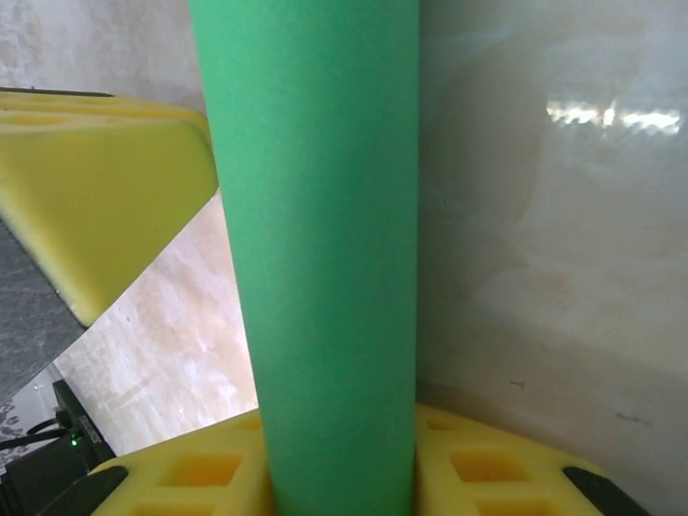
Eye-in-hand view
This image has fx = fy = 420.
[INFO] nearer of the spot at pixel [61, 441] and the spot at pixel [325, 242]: spot at pixel [325, 242]
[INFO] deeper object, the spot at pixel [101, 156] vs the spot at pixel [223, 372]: spot at pixel [223, 372]
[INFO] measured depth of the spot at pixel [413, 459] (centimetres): 7.0
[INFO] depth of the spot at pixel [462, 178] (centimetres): 7.2
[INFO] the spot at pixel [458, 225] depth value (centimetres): 7.5
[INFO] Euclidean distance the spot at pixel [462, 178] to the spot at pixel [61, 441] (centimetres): 45.8
